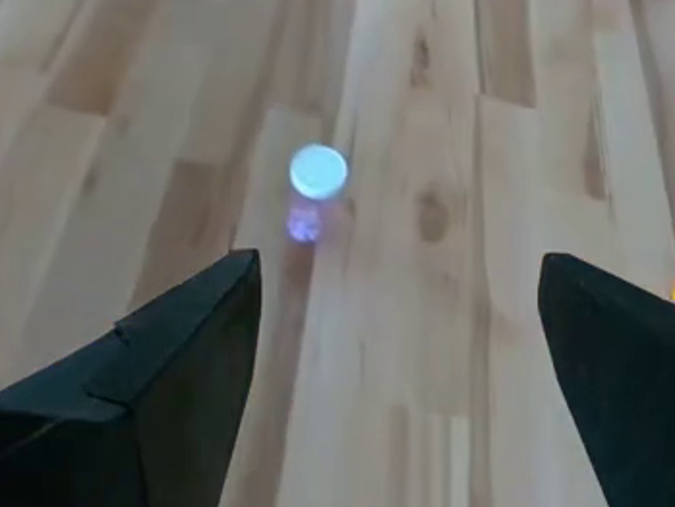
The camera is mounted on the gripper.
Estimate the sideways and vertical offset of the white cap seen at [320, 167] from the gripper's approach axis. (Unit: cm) It's 2.8 cm to the left and 4.5 cm down in the gripper's frame.
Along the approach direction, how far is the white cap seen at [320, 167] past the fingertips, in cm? 18.9 cm more.
